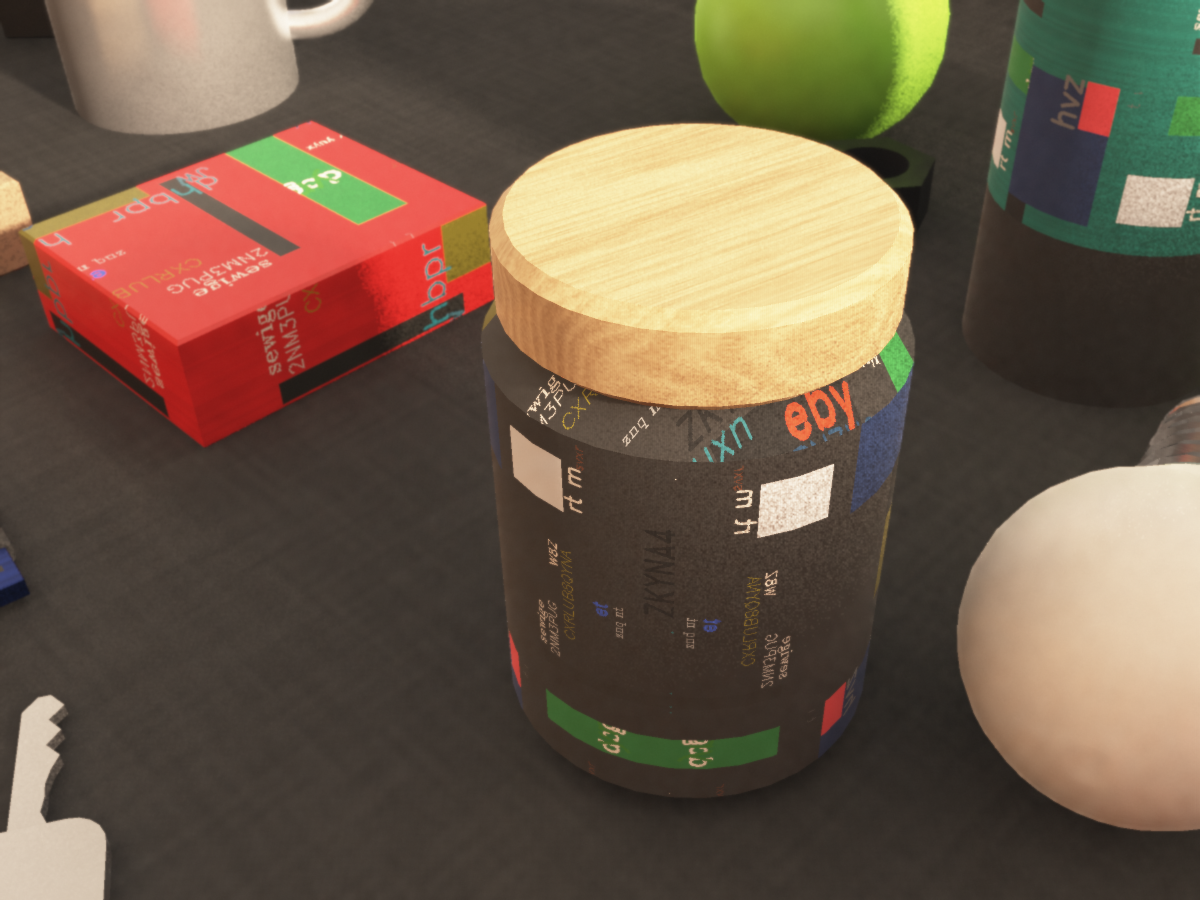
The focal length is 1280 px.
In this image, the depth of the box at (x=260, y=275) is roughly two hundred ninety-six millimetres.
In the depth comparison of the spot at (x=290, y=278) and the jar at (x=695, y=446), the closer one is the jar at (x=695, y=446).
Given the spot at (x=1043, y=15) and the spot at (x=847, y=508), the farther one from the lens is the spot at (x=1043, y=15).
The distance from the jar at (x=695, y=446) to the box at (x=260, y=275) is one hundred sixty-five millimetres.
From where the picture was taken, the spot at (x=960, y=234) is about three hundred sixty-four millimetres away.
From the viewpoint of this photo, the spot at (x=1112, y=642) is one hundred seventy-seven millimetres away.
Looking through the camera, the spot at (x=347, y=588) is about two hundred fifty-five millimetres away.
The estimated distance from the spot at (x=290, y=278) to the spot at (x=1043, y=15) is one hundred seventy-three millimetres.
